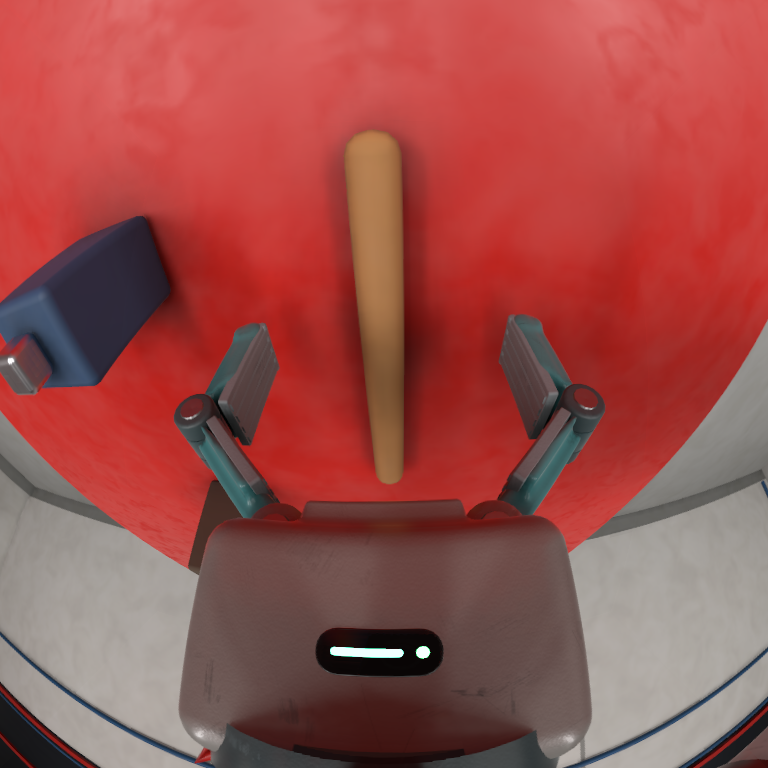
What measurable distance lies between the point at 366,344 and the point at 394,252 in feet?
0.164

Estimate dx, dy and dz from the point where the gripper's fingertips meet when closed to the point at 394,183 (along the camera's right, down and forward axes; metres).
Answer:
(0.003, -0.056, -0.026)

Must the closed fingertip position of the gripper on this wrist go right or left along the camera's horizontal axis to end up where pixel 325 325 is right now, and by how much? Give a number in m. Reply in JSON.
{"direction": "left", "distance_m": 0.033}

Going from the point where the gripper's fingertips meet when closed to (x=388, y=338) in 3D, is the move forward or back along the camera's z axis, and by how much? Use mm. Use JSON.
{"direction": "forward", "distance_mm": 23}

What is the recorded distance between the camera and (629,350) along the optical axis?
0.610 feet

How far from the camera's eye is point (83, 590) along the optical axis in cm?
215.3

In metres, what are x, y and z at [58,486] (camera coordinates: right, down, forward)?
(-4.177, 1.315, 2.712)

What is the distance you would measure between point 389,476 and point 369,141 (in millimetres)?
216

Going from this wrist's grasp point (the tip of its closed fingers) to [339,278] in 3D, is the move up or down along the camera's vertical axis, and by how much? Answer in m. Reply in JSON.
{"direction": "up", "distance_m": 0.034}

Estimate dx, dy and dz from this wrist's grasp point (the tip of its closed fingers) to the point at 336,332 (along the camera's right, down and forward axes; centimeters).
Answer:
(-2.7, -1.0, 4.6)

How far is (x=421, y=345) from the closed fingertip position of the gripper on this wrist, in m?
0.056

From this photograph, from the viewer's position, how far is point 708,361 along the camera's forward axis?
0.620 feet

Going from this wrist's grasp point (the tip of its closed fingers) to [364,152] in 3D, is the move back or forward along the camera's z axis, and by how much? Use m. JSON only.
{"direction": "back", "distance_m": 0.036}

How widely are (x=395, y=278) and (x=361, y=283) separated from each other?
0.015 m

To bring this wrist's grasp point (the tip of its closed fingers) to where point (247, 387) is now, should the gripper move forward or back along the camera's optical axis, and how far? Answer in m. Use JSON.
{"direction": "back", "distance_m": 0.023}

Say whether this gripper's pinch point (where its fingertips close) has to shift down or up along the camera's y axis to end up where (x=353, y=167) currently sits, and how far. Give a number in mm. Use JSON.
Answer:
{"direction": "up", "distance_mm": 60}

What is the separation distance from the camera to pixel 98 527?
275.1 centimetres

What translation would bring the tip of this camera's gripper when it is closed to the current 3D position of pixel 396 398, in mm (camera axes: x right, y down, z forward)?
(6, 26, 54)

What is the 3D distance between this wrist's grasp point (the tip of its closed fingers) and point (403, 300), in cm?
2.8

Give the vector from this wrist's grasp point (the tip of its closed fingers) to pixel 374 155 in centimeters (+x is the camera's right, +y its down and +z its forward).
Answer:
(-0.5, -6.2, -3.6)
